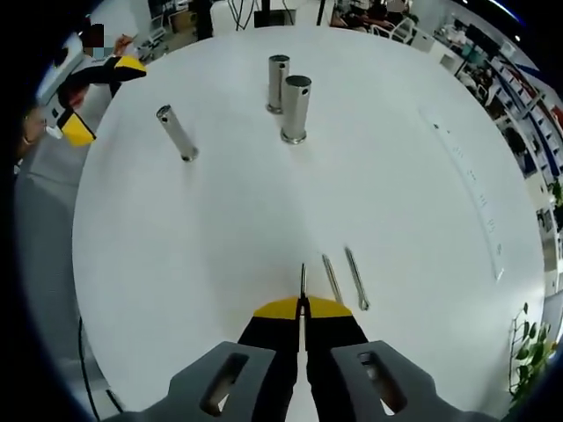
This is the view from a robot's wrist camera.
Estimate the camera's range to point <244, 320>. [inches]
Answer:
4.7
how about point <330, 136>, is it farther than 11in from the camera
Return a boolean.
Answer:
false
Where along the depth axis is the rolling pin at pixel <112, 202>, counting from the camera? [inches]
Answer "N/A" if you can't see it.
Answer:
N/A
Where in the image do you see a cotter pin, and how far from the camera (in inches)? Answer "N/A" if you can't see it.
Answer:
<303, 280>, 5.1in
